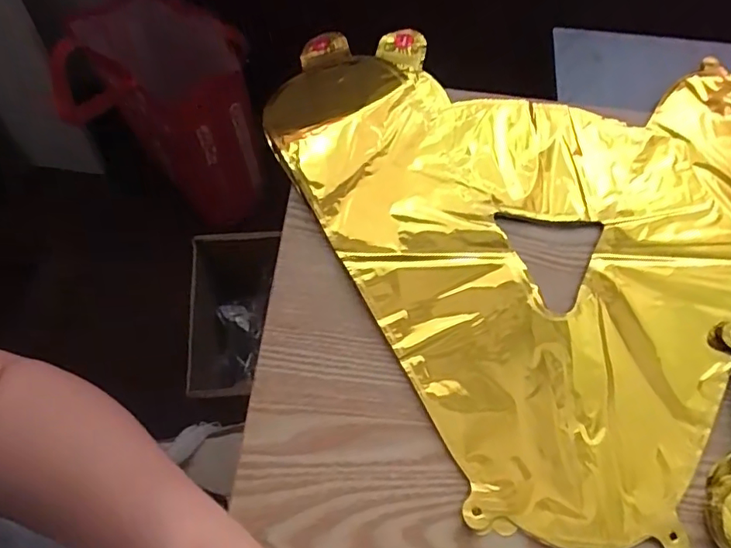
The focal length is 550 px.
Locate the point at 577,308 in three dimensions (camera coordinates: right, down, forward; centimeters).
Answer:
(13.4, 2.2, 34.6)

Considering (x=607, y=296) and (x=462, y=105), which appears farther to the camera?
(x=462, y=105)

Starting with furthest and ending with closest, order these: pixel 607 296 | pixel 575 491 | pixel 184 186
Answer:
pixel 184 186 → pixel 607 296 → pixel 575 491

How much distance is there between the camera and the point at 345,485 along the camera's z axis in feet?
1.020

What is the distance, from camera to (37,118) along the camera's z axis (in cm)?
114.9

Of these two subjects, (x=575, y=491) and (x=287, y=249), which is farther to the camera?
(x=287, y=249)

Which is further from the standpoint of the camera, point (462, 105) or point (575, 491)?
point (462, 105)

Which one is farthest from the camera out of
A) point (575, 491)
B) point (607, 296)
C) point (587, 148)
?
point (587, 148)

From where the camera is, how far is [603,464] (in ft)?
1.029

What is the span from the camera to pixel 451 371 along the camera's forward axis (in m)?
0.332

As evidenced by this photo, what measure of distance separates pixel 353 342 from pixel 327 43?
26.4 cm

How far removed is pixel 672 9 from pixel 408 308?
0.479m

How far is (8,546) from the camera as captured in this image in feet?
1.276

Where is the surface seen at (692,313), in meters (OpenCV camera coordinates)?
(0.210, 0.025, 0.349)

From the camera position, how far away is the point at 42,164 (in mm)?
1305

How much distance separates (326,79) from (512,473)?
0.306 meters

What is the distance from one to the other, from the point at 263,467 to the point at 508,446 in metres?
0.137

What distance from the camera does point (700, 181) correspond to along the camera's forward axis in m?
0.386

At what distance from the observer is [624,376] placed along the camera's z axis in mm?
336

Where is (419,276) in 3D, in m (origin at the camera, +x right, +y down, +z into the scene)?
(0.035, 0.001, 0.355)

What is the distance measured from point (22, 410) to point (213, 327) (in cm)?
66.9

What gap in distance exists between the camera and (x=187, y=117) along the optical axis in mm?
985

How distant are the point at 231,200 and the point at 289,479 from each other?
104.0 cm
